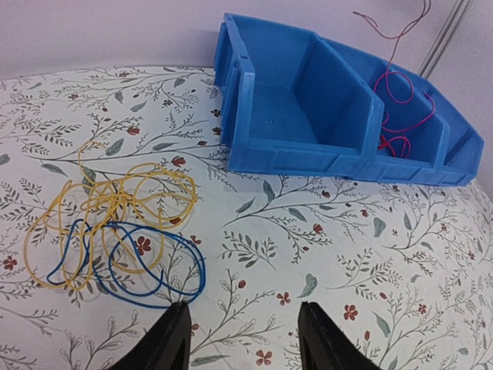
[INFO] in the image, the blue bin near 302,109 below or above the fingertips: Above.
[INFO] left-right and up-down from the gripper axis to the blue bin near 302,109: 9.0 cm to the right and 1.8 cm up.
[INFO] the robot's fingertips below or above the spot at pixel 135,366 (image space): Above.
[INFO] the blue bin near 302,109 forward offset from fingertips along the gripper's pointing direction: 34.6 cm.
